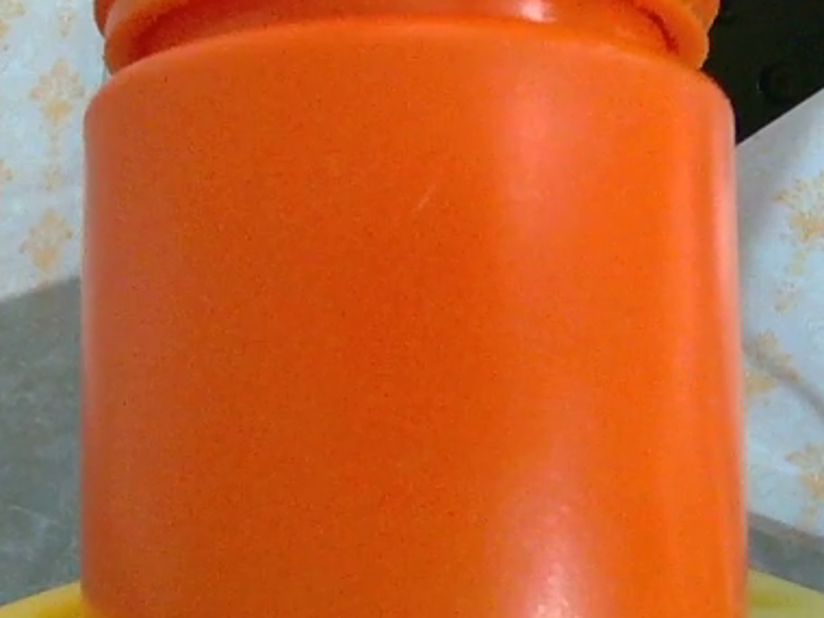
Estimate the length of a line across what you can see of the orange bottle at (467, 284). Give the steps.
True size: about 4.5 cm
Endpoints: (85, 284), (734, 284)
Size in pixels = 734 - 85 = 649 px
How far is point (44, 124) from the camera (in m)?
0.669
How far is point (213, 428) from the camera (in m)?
0.050
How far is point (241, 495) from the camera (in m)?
0.050
